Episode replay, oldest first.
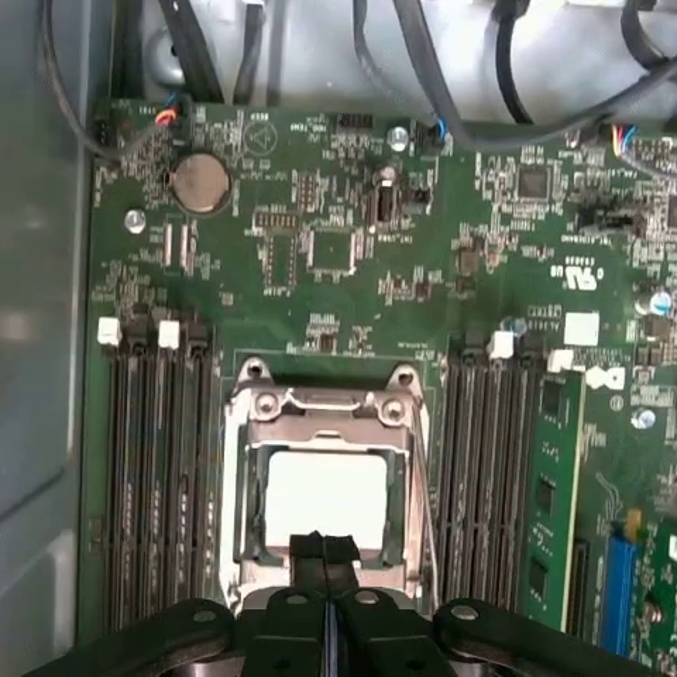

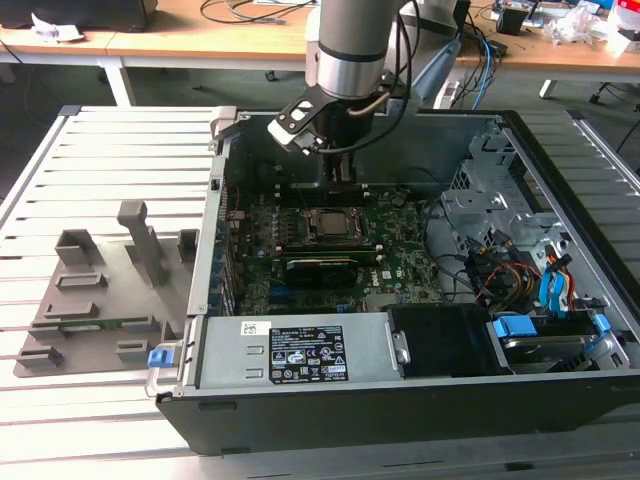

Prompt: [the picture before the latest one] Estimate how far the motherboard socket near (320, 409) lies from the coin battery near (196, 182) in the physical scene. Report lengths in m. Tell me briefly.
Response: Approximately 0.094 m.

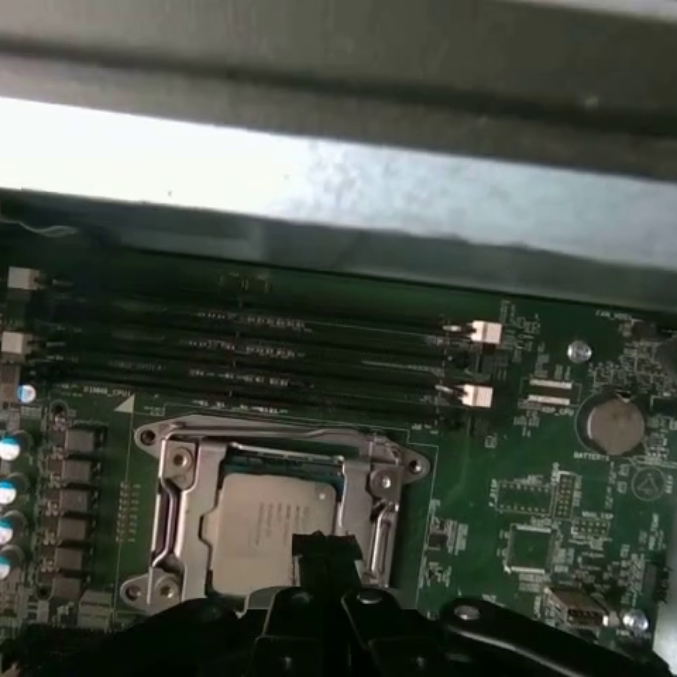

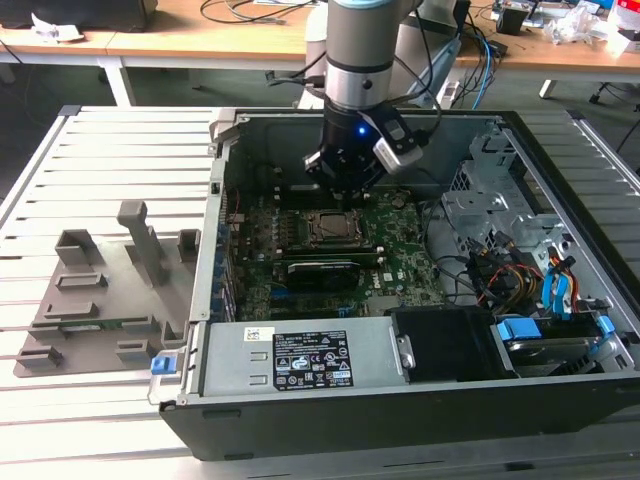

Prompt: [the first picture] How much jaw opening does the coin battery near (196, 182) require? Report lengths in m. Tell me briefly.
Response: Roughly 0.022 m.

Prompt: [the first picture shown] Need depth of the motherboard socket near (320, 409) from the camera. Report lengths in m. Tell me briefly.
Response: It's roughly 0.205 m from the lens.

